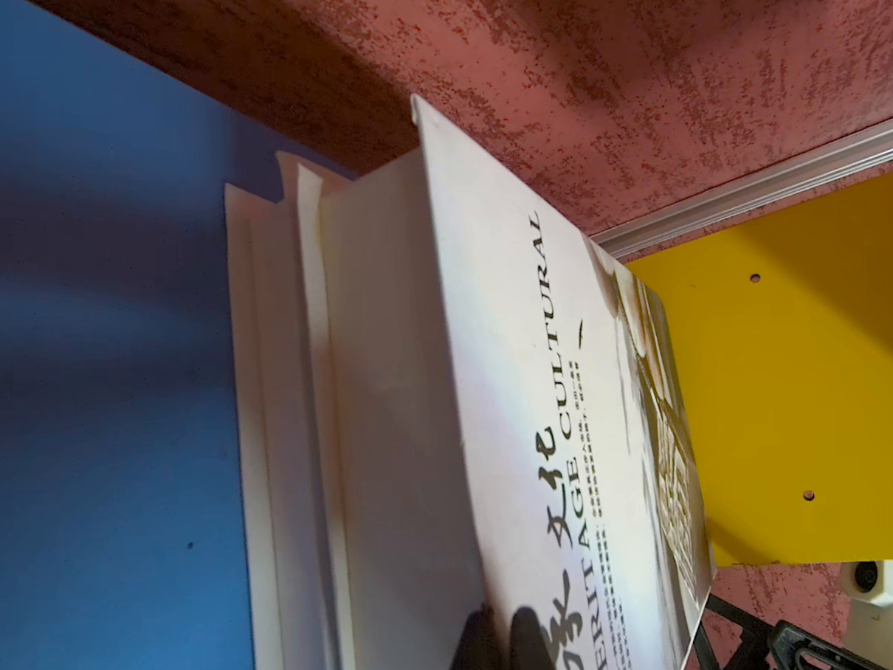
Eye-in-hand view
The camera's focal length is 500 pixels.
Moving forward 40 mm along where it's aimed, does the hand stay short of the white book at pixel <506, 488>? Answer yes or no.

No

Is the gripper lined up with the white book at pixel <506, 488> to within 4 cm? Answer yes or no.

Yes

